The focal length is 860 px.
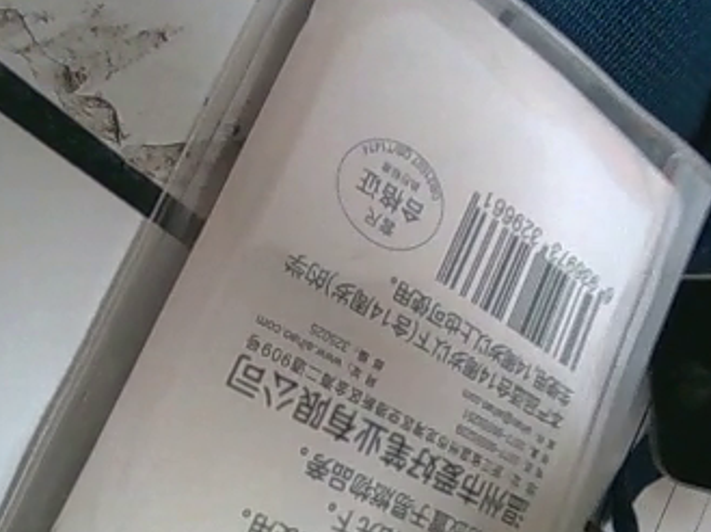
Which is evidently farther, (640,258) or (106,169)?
(640,258)

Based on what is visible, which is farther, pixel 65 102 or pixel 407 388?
pixel 407 388

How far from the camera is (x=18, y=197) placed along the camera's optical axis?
0.275ft

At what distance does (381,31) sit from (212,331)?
4.4cm

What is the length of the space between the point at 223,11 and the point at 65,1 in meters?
0.022

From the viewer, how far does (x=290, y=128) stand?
106mm

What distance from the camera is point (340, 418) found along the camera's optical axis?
11.1 centimetres

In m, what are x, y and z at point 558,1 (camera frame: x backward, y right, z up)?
(-0.134, 0.030, 0.040)

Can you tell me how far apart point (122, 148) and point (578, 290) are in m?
0.072

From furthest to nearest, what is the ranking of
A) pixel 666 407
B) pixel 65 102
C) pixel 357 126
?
pixel 666 407 → pixel 357 126 → pixel 65 102

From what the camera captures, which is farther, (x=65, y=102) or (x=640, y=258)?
(x=640, y=258)

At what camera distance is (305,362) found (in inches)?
4.25

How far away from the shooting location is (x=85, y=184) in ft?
0.296

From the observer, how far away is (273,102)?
10.5 centimetres

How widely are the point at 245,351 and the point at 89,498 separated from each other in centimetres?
2.5

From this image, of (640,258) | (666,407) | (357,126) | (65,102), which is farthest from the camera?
(666,407)

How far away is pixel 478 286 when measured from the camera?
12.0 cm

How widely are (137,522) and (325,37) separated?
2.49 inches

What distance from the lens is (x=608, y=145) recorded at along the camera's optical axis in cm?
13.4

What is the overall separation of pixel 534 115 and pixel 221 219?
50 mm

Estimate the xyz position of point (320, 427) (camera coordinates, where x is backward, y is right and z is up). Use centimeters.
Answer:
(-10.9, -0.5, -2.1)

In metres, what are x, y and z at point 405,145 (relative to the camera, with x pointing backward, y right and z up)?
(-0.114, 0.006, 0.016)

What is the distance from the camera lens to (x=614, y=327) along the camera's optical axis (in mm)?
137
